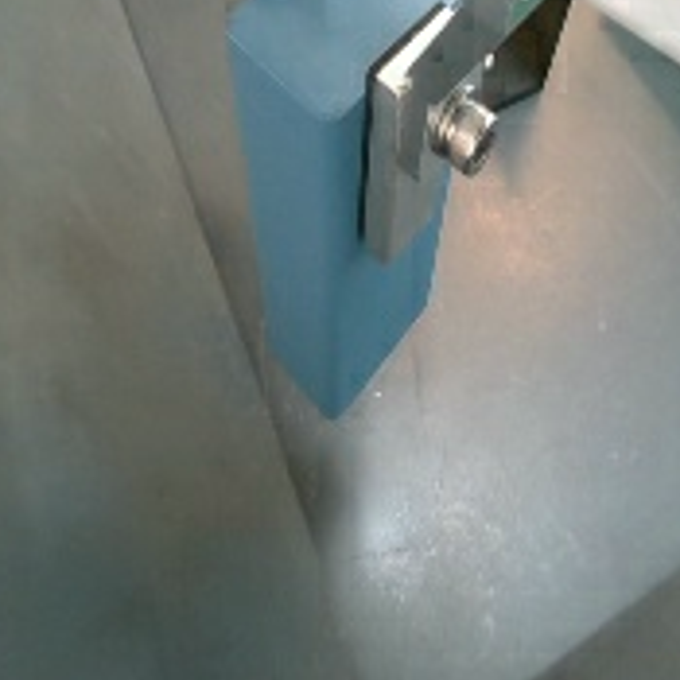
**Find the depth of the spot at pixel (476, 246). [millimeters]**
Approximately 335 mm.

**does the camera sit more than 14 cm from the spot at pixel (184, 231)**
yes

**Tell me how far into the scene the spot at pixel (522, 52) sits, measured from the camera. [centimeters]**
About 37.1 cm from the camera.

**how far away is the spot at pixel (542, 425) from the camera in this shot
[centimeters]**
It's about 29.8 cm away.

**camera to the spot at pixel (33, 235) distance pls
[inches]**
Roughly 9.1 in from the viewpoint.

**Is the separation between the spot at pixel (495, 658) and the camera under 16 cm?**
no

